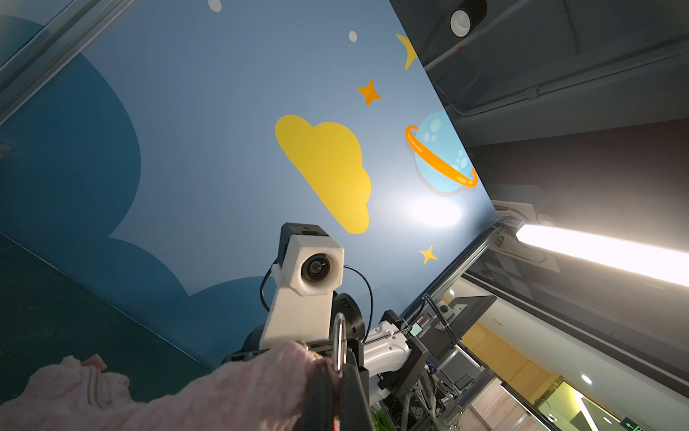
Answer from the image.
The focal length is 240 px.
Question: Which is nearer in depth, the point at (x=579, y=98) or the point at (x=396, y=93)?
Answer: point at (x=396, y=93)

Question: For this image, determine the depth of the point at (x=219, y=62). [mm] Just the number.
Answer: 512

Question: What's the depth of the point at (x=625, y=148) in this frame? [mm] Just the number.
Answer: 1582

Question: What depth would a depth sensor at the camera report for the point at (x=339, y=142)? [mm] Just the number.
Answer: 616

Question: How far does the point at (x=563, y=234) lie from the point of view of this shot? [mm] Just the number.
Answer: 613

